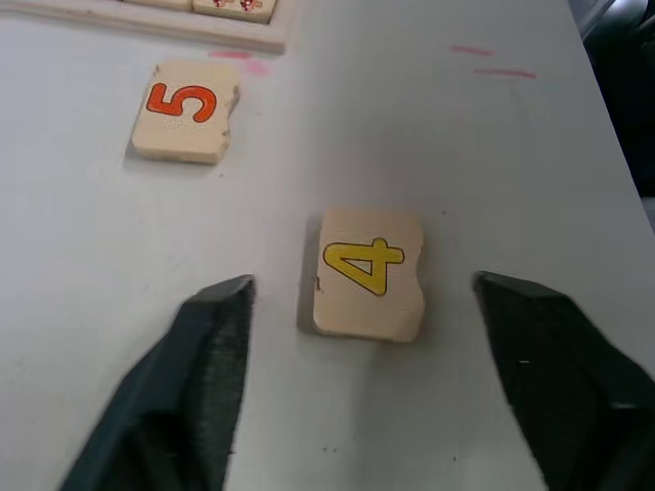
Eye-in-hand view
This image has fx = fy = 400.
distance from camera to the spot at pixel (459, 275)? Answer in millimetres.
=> About 110 millimetres.
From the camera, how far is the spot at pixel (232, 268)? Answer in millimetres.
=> About 106 millimetres.
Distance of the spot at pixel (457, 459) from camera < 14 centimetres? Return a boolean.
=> True
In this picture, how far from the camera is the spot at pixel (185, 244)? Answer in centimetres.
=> About 10.8 centimetres.
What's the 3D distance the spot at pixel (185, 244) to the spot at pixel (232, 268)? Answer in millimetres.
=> About 15 millimetres.
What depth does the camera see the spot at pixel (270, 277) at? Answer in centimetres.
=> About 10.6 centimetres.
